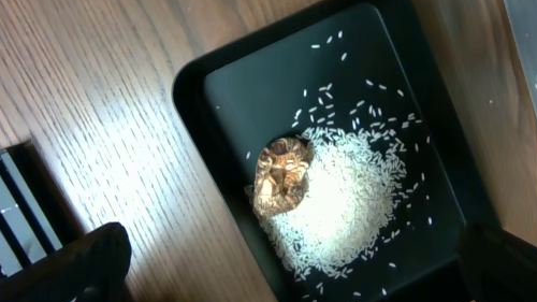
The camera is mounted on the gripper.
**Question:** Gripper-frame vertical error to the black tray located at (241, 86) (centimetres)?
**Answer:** 3.2 down

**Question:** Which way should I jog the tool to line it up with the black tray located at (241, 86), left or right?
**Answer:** left

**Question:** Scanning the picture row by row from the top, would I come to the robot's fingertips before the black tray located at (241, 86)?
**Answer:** no

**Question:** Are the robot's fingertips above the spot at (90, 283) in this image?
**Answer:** yes

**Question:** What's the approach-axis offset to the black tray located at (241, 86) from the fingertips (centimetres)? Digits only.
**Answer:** 19.5

